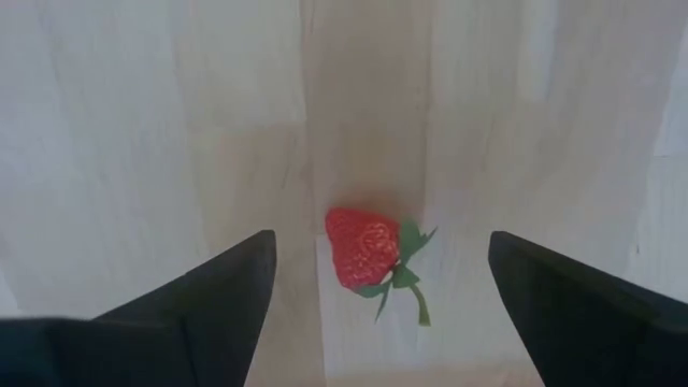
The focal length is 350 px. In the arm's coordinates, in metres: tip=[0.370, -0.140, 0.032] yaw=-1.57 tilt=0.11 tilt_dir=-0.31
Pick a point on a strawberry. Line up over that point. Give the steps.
Strawberry: pixel (366, 249)
Spot straight below the gripper: (372, 237)
Offset right in the picture ≈ -0.003 m
Offset up in the picture ≈ -0.004 m
Picture right, in the arm's axes = (cos(yaw), sin(yaw)) = (cos(-1.57), sin(-1.57)) = (0.001, -1.000)
Picture up, in the arm's axes = (-sin(yaw), cos(yaw)) = (1.000, 0.001)
Move = offset right · picture right + offset up · picture up = -0.003 · (0.001, -1.000) + (-0.004) · (1.000, 0.001) = (-0.004, 0.003) m
Target = tip + move = (0.370, -0.140) + (-0.004, 0.003) = (0.366, -0.137) m
Distance to move = √((-0.004)² + 0.003²) = 0.005 m
Lined up to begin with (within 0.02 m)? 0.005 < 0.02, so yes
